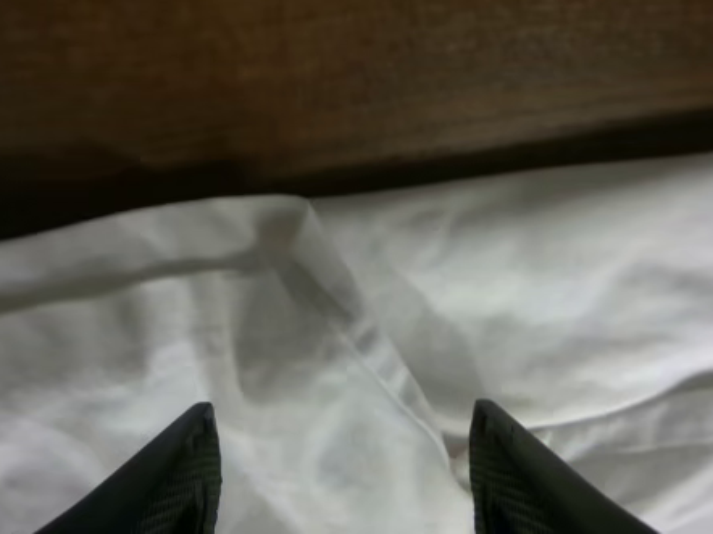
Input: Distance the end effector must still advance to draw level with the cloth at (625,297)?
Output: 4.6 centimeters
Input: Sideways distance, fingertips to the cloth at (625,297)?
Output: 7.3 centimeters to the right
